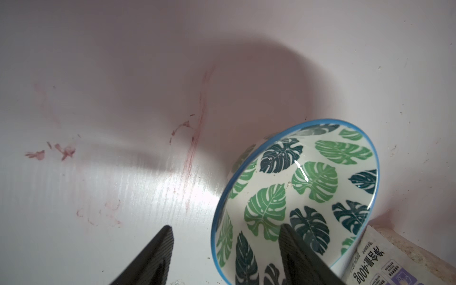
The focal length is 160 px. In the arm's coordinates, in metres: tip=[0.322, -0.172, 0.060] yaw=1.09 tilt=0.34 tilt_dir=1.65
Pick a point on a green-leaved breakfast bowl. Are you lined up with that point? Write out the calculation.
Green-leaved breakfast bowl: at (309, 187)
Where the gripper would land: (210, 187)
Error right in the image ≈ 0.089 m
Error up in the image ≈ -0.004 m
Image right, in the arm's axes = (cos(yaw), sin(yaw)) = (cos(1.09), sin(1.09)) = (0.462, 0.887)
Image up, in the arm's axes = (-sin(yaw), cos(yaw)) = (-0.887, 0.462)
Move = error right · image right + error up · image up = 0.089 · (0.462, 0.887) + (-0.004) · (-0.887, 0.462) = (0.045, 0.077) m
New position = tip + move = (0.322, -0.172) + (0.045, 0.077) = (0.367, -0.095) m
Length of the move = √(0.045² + 0.077²) = 0.089 m
Lined up (within 0.02 m)? 0.089 ≥ 0.02, so no
